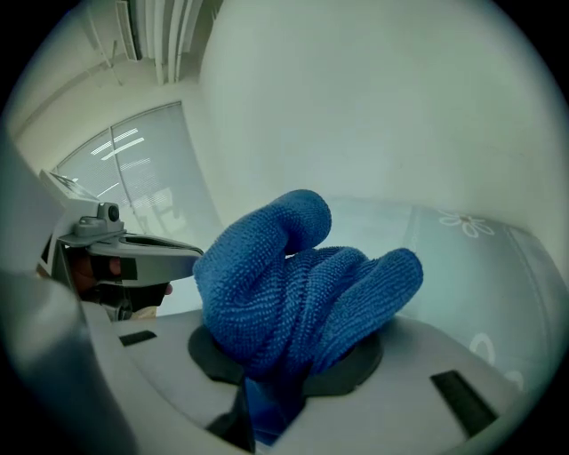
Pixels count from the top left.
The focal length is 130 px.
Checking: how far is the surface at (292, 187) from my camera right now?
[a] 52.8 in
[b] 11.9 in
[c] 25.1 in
[c] 25.1 in
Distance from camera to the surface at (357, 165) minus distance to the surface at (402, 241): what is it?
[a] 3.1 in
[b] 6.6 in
[b] 6.6 in
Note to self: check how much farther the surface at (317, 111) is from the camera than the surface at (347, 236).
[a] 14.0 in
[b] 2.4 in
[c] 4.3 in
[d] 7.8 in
[c] 4.3 in
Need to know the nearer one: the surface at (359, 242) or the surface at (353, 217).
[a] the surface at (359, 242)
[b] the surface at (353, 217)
[a] the surface at (359, 242)
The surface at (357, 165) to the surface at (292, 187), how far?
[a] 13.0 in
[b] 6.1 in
[a] 13.0 in
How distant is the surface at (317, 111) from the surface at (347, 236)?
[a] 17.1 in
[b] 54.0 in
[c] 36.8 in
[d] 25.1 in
[a] 17.1 in
